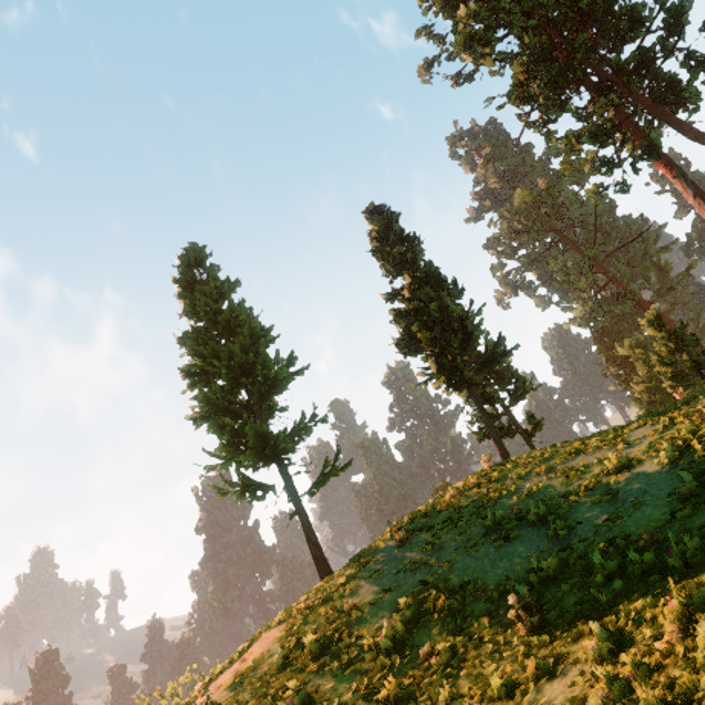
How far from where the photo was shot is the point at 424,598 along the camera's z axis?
12.6 metres

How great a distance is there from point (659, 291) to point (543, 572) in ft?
214

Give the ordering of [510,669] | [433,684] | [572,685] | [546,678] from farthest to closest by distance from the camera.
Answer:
[433,684] → [510,669] → [546,678] → [572,685]

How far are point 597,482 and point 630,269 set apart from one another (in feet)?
212

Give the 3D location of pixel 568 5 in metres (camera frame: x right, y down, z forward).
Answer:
(12.39, -20.06, 25.09)

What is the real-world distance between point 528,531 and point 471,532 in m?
1.87

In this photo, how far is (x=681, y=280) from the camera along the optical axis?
58.3 meters

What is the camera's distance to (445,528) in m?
14.9

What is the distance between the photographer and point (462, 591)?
39.6 ft

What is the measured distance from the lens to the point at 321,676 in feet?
38.9

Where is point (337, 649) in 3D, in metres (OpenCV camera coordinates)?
(-0.29, 6.87, 12.50)

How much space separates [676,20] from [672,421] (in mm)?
21729

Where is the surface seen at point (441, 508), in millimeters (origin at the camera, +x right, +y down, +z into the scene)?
(3017, 5083, 16800)

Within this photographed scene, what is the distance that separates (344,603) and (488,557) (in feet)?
13.6

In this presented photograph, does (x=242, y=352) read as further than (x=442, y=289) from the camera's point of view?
No

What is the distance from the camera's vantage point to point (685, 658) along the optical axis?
5.77m

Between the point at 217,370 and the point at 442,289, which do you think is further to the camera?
the point at 442,289

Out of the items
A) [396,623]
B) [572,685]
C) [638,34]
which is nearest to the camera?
[572,685]

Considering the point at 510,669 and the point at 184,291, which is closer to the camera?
the point at 510,669

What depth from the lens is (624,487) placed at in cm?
1174

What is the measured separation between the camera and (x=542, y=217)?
5924cm

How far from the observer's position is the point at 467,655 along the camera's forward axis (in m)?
10.1

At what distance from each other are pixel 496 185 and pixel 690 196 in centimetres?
4617
